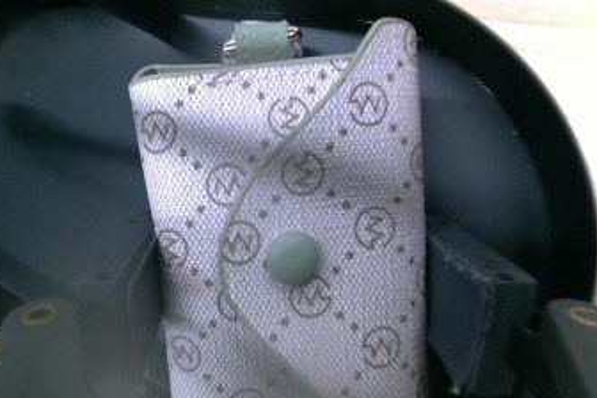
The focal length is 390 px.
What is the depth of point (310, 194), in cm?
7.6
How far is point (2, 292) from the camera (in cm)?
19.8
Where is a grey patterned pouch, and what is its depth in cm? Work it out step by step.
Location: (283, 249)
Edge pixels: (159, 236), (424, 221)
Apparent span = sqrt((424 - 159)^2 + (236 - 221)^2) = 265 px
Actual span: about 5.5 cm
Distance = focal length * actual span / apparent span = 390 * 5.5 / 265 = 8.1 cm
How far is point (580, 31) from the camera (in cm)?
9.9
